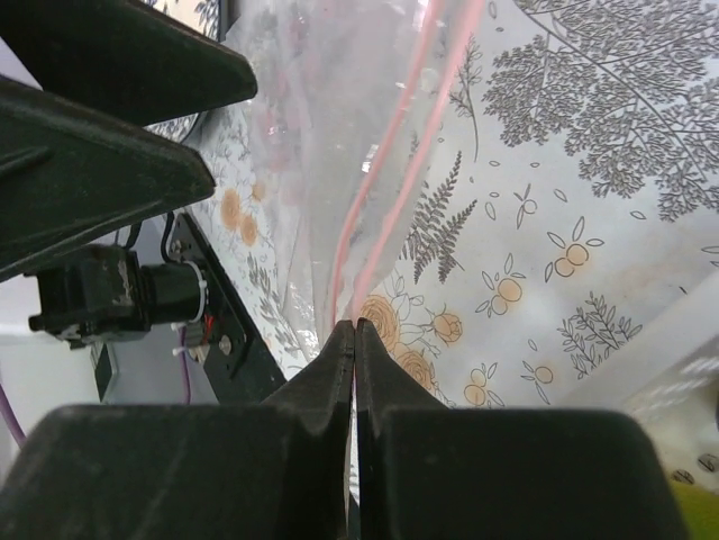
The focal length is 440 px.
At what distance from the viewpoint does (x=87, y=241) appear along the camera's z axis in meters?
0.120

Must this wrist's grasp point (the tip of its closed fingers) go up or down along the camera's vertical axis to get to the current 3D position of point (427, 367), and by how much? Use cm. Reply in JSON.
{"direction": "down", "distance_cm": 3.5}

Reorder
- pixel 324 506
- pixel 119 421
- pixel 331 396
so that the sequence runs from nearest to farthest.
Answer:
pixel 119 421 → pixel 324 506 → pixel 331 396

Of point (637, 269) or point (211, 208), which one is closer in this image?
point (637, 269)

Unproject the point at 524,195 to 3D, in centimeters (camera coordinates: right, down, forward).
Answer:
(7.9, -3.8, 21.1)

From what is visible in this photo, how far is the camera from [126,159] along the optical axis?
104 mm

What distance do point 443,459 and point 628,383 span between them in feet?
0.306

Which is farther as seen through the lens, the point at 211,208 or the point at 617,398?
the point at 211,208

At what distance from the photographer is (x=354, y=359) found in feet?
0.355

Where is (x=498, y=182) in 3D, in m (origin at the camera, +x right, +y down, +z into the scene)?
(0.069, -0.046, 0.220)

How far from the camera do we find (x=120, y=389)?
76.3cm

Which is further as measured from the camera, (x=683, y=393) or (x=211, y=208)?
(x=211, y=208)

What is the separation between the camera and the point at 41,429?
0.110 feet

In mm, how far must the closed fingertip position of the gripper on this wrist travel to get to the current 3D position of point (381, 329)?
138

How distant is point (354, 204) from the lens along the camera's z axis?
296mm

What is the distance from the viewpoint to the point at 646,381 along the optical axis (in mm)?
101

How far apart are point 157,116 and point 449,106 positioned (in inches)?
5.86

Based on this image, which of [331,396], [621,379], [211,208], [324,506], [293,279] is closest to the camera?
[324,506]

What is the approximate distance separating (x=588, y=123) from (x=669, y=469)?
142 mm

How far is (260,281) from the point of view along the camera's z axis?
1.290 ft

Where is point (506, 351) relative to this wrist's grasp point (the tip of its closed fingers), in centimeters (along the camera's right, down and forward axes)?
(7.5, 1.9, 7.3)

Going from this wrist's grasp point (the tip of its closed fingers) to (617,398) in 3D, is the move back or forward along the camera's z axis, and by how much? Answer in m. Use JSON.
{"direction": "back", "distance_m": 0.044}

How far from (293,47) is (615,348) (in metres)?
0.295

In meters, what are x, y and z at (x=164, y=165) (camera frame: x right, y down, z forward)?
(-0.047, -0.026, 0.106)

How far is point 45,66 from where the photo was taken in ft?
0.489

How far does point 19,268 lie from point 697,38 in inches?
9.21
